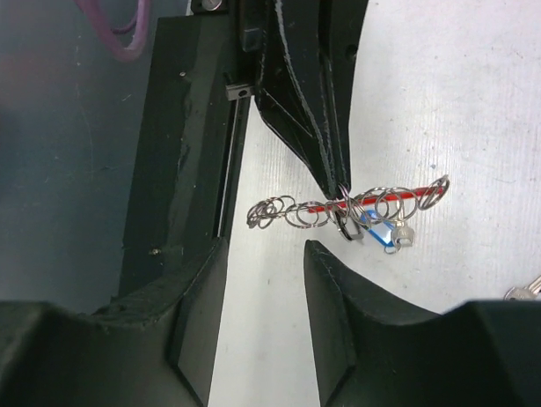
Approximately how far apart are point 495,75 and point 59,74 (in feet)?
1.971

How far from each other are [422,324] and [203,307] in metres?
0.069

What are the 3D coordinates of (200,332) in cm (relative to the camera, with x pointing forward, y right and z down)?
(9.3, -1.9, 3.5)

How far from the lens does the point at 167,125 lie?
47.1cm

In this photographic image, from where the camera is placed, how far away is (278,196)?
0.416m

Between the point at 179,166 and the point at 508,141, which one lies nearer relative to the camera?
the point at 508,141

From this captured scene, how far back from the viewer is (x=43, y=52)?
1.820 feet

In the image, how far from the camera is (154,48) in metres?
0.491

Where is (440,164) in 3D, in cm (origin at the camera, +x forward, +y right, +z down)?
(36.9, 18.2, -4.2)

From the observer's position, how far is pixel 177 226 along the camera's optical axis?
0.450 metres

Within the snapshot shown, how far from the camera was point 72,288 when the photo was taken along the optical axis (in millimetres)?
488

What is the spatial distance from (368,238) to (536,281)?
162 mm

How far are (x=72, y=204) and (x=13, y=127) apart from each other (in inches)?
7.27

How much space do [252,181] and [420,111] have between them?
20.8 cm

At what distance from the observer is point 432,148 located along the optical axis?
1.223 ft

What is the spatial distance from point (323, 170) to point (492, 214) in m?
0.245

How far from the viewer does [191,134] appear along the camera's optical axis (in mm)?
459

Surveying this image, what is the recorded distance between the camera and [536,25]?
1.170 feet

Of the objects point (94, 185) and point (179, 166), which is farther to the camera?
point (94, 185)

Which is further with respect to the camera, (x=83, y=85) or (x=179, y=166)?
(x=83, y=85)

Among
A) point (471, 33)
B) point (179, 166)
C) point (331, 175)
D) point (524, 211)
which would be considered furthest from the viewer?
point (179, 166)

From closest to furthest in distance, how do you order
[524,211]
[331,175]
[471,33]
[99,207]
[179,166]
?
[331,175]
[524,211]
[471,33]
[179,166]
[99,207]

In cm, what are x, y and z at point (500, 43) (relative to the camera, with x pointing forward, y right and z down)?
(36.4, 24.5, -17.0)
